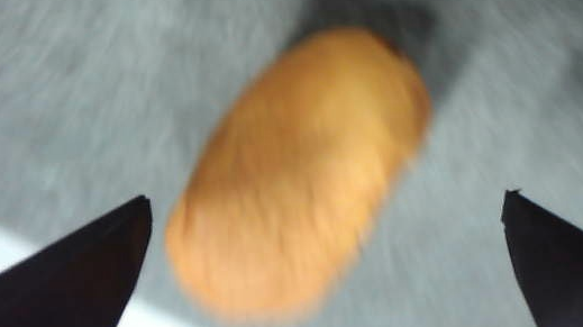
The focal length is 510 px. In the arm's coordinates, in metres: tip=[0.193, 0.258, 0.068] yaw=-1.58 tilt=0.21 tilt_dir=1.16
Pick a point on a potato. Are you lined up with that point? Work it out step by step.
Potato: at (301, 171)
Where the gripper would land: (331, 209)
Gap right in the picture ≈ -0.007 m
Gap up in the picture ≈ 0.010 m
Picture right, in the arm's axes = (cos(yaw), sin(yaw)) = (cos(-1.58), sin(-1.58)) = (-0.009, -1.000)
Picture up, in the arm's axes = (-sin(yaw), cos(yaw)) = (1.000, -0.009)
Move = gap right × picture right + gap up × picture up = -0.007 × (-0.009, -1.000) + 0.010 × (1.000, -0.009) = (0.010, 0.007) m
Target = tip + move = (0.193, 0.258) + (0.010, 0.007) = (0.203, 0.265) m
Length of the move = √(0.010² + 0.007²) = 0.012 m
Lined up (within 0.02 m)? 0.012 < 0.02, so yes
